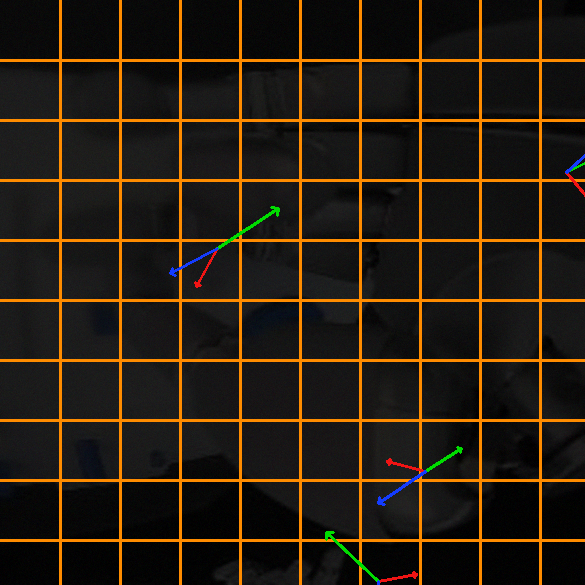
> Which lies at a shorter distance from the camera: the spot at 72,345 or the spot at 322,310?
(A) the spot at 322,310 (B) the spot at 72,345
B
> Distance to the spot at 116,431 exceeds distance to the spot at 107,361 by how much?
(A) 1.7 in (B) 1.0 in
A
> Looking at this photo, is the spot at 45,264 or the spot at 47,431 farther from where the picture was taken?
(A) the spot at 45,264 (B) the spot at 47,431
B
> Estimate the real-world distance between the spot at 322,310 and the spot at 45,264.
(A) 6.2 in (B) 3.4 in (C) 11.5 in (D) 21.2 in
A
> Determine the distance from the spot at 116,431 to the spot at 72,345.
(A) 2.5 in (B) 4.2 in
B
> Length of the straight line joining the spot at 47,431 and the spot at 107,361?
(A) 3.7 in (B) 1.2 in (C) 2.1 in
A
